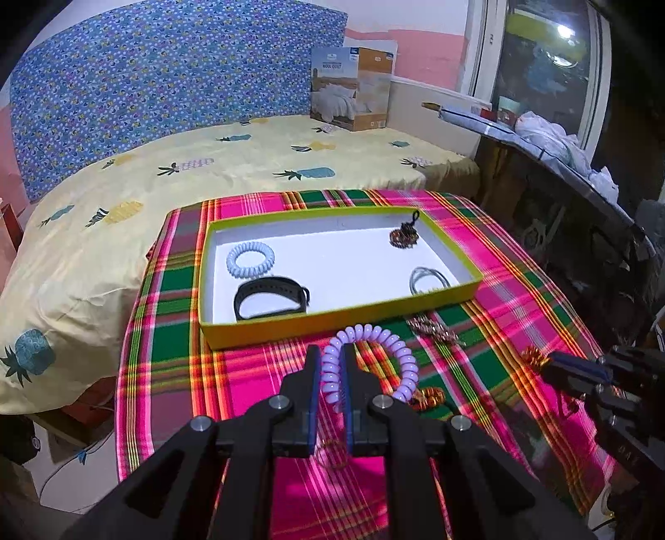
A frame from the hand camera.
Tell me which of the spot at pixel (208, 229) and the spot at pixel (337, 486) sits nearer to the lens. the spot at pixel (337, 486)
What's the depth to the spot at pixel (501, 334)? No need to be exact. 229 mm
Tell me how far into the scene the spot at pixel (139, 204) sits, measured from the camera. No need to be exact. 486 mm
